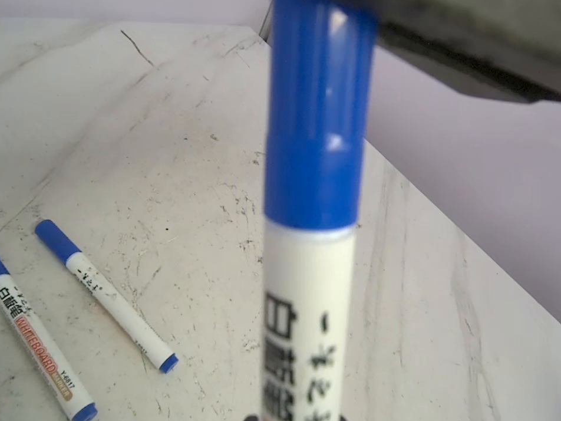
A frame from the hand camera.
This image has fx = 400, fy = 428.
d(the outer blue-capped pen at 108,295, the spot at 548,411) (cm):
46
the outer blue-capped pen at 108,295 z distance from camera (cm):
28
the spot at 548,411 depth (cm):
42
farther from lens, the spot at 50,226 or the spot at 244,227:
spot at 244,227
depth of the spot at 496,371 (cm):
43
